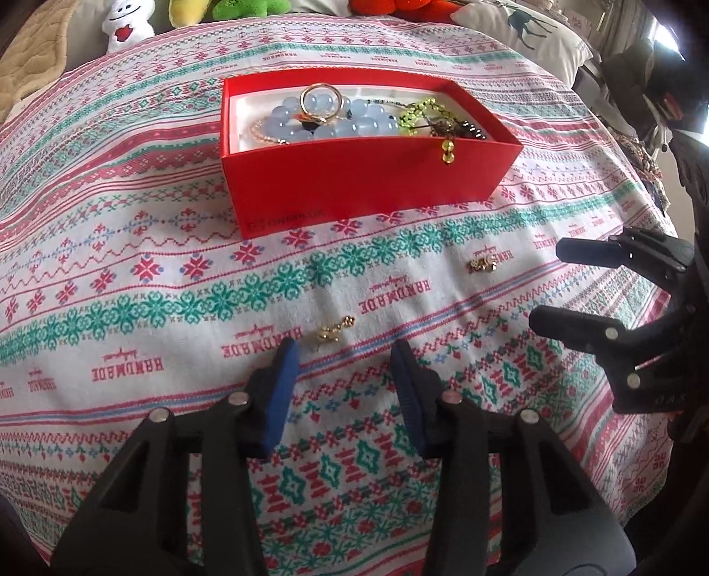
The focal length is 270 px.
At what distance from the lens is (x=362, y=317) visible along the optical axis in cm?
13.1

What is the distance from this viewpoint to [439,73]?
300 millimetres

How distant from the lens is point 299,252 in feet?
0.462

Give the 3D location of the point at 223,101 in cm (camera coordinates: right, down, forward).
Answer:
(-6.5, -9.7, 11.5)

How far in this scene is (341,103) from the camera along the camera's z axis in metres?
0.128

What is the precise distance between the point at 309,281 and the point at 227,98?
0.405 ft

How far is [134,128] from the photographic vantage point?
150 mm

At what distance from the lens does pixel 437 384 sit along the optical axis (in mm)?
86

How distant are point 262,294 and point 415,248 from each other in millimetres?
88

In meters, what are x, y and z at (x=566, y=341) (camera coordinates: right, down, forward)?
(0.112, 0.031, 0.100)

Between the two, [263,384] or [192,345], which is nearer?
[263,384]

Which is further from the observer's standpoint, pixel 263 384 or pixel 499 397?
pixel 499 397

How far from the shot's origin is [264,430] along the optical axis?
67 millimetres

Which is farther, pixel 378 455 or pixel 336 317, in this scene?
pixel 336 317

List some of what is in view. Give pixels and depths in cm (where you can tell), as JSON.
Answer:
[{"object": "pale blue bead bracelet", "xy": [310, 119]}, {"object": "red box", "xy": [355, 190], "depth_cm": 13.9}]

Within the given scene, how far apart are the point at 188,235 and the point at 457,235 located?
0.161 m

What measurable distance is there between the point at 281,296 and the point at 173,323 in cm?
5.5

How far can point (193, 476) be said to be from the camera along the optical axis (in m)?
0.080
